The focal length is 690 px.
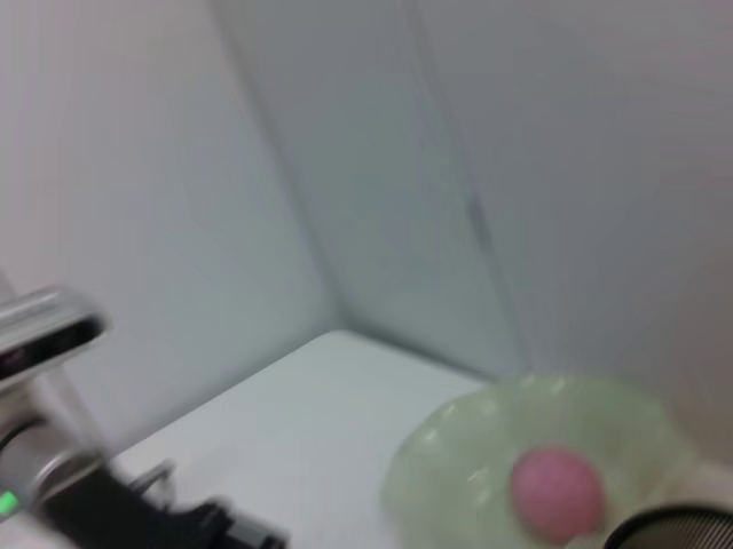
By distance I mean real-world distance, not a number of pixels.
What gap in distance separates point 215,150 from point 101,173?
0.14 metres

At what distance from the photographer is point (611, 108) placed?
0.43 metres

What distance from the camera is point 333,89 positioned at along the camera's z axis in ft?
2.36

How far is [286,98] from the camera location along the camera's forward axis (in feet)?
2.71

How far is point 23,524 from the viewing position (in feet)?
2.51

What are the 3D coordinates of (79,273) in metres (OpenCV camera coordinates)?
(-0.342, -0.002, 0.811)

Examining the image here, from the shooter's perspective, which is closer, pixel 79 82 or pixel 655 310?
pixel 655 310

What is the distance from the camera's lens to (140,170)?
82.7 centimetres

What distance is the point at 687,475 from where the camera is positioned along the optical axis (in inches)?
17.82

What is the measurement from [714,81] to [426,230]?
1.166 ft

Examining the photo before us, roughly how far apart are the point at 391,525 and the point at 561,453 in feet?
0.54

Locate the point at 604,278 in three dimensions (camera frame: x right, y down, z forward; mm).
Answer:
(170, 2, 515)

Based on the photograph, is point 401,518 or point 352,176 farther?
point 352,176

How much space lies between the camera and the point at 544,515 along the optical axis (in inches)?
18.87

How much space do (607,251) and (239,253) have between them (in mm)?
533

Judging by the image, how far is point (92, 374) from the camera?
0.84m

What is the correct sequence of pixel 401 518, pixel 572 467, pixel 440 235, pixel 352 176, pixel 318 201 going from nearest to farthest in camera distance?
pixel 572 467, pixel 401 518, pixel 440 235, pixel 352 176, pixel 318 201

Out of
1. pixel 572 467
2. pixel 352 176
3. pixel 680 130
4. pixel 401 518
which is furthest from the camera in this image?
pixel 352 176

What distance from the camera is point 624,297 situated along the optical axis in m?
0.51

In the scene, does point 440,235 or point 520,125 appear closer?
point 520,125

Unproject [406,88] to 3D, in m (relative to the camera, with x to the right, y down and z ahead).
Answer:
(0.028, -0.164, 0.608)

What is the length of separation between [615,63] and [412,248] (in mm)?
355

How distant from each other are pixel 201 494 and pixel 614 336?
43.2 centimetres
